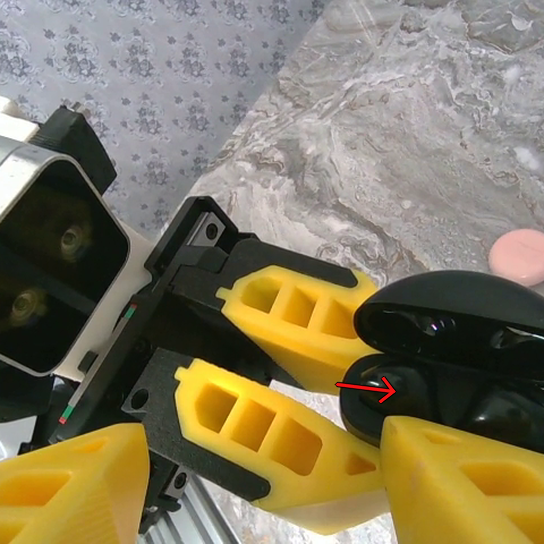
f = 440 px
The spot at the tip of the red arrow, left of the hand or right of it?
Right.

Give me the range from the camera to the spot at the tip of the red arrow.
About 9.6 cm.

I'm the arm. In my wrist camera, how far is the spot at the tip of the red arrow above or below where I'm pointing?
Up 0.8 cm.

